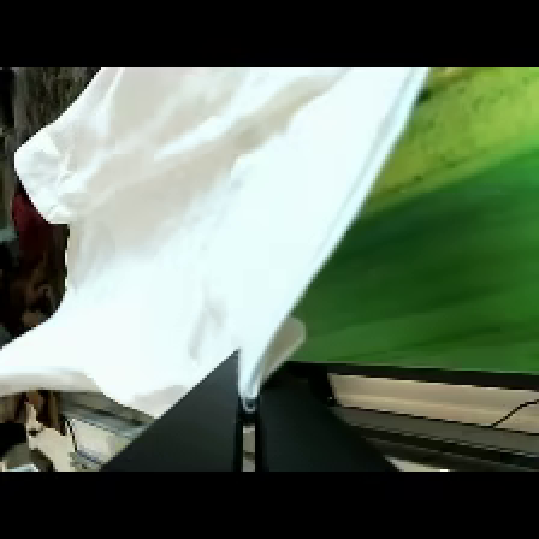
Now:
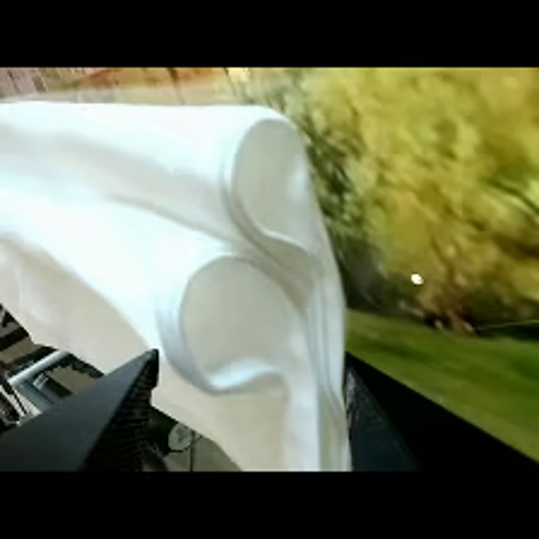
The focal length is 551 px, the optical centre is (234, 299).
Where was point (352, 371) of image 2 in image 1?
on the gripper
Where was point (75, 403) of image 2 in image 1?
on the gripper
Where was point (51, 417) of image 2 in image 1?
on the gripper
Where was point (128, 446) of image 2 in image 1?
on the gripper
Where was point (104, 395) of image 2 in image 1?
on the gripper
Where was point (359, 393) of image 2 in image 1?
on the gripper
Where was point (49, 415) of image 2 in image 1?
on the gripper
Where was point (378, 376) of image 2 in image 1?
on the gripper
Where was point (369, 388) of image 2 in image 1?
on the gripper
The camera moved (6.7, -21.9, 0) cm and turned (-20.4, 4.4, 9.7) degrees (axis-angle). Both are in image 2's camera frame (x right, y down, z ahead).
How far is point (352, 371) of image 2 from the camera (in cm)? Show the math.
In image 1: it moves with the camera, so can't triangulate
Depth by eye ≈ 15.1 cm
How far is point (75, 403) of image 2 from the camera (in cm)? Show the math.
In image 1: it moves with the camera, so can't triangulate
Depth by eye ≈ 12.9 cm
